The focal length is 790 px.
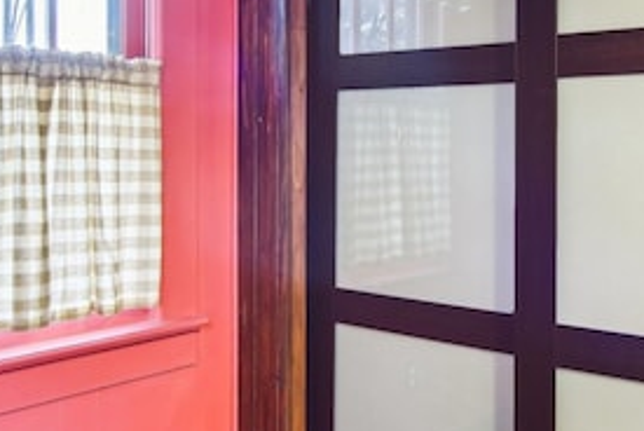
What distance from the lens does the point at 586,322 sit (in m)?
1.99

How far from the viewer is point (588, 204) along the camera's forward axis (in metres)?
1.96

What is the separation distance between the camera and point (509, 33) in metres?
2.06

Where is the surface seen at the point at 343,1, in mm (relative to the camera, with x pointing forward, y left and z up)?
(2420, -68, 673)

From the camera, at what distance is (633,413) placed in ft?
6.34

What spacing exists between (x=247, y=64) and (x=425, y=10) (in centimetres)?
66

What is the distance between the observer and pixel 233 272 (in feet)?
8.81

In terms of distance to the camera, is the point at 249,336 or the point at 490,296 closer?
the point at 490,296

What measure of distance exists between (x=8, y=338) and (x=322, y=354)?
0.93 meters

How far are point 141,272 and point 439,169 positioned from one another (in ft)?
3.02

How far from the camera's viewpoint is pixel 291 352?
258cm

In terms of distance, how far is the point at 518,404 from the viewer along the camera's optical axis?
6.92ft

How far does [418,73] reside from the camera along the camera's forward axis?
7.39 ft

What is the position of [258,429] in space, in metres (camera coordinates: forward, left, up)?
(2.67, 0.20, -0.69)

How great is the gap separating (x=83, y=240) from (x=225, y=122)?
2.10 ft

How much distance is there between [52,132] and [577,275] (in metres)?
1.41

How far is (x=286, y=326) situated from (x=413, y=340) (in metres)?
0.44

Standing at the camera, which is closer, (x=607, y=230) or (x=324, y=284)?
(x=607, y=230)

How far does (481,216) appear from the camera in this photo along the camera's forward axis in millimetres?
2164

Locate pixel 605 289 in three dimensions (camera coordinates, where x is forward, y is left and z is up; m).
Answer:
(1.95, -0.70, -0.18)

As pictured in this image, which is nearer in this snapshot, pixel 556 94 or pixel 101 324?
pixel 556 94
